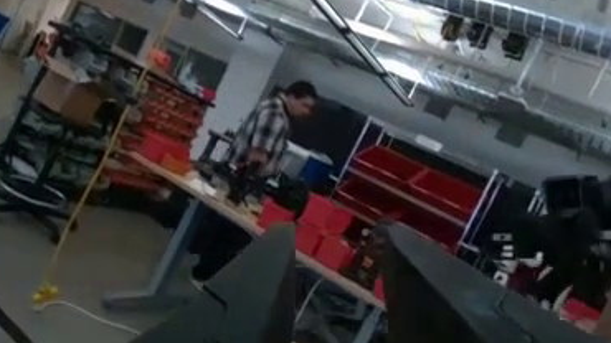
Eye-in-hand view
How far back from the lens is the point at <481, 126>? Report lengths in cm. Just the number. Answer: 480.2
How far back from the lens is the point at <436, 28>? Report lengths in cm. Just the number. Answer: 446.4
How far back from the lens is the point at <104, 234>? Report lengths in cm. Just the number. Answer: 390.7
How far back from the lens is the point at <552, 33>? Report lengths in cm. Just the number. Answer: 347.8
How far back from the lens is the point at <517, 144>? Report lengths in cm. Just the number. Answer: 470.2
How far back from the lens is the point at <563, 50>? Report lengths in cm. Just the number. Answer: 384.4
